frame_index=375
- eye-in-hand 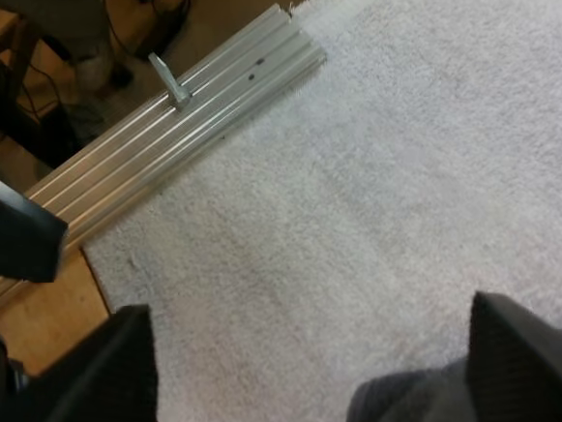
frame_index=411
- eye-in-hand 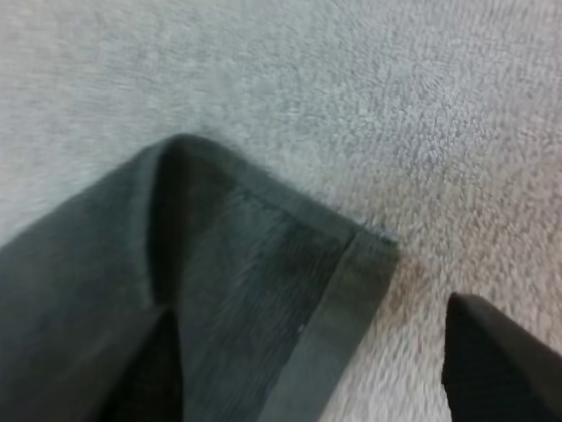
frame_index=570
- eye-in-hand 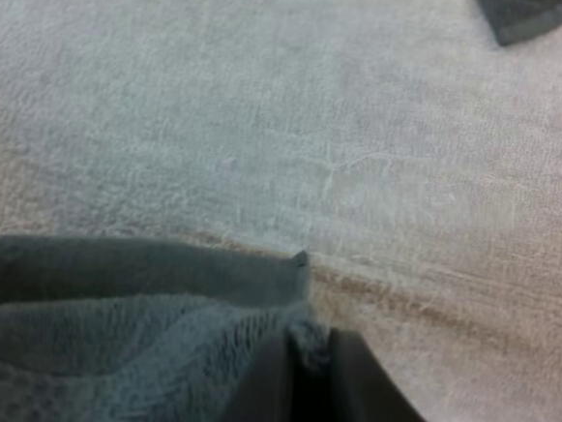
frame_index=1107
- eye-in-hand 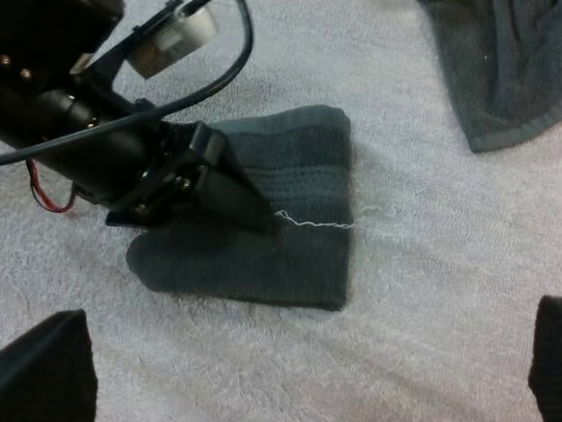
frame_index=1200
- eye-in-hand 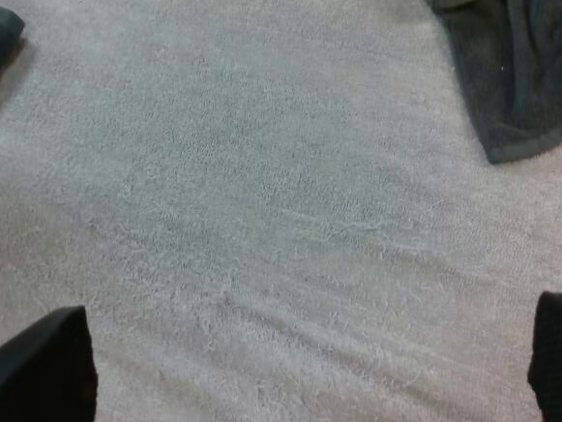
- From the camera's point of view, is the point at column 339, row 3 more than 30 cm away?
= Yep
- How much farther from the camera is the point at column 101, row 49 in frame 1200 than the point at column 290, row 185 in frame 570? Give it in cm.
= 15.7
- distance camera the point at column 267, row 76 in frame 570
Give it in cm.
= 41.8
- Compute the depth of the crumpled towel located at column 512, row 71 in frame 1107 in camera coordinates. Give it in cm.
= 47.2
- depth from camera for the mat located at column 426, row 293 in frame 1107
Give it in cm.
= 42.2
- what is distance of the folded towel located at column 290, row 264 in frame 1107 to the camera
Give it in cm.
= 43.3
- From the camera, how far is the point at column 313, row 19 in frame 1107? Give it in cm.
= 53.0
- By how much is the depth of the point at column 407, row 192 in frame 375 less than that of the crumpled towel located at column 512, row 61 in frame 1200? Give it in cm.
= 9.5
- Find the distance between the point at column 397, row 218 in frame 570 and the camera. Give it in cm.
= 39.0
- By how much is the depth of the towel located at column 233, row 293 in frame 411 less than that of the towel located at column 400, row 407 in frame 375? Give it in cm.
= 17.2
